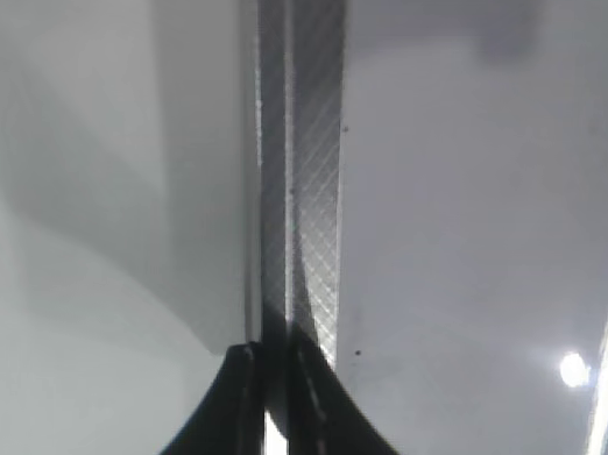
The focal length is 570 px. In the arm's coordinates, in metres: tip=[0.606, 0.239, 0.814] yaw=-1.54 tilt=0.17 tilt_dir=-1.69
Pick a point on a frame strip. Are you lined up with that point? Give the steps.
Frame strip: pixel (302, 153)
Where the gripper would land: (256, 334)
Error right in the image ≈ 0.010 m
Error up in the image ≈ 0.049 m
Image right, in the arm's axes = (cos(yaw), sin(yaw)) = (cos(-1.54), sin(-1.54)) = (0.031, -1.000)
Image up, in the arm's axes = (-sin(yaw), cos(yaw)) = (1.000, 0.031)
Move = error right × image right + error up × image up = 0.010 × (0.031, -1.000) + 0.049 × (1.000, 0.031) = (0.049, -0.008) m
Target = tip + move = (0.606, 0.239) + (0.049, -0.008) = (0.655, 0.231) m
Distance to move = √(0.049² + (-0.008)²) = 0.050 m
Lined up (within 0.02 m)? 0.050 ≥ 0.02, so no
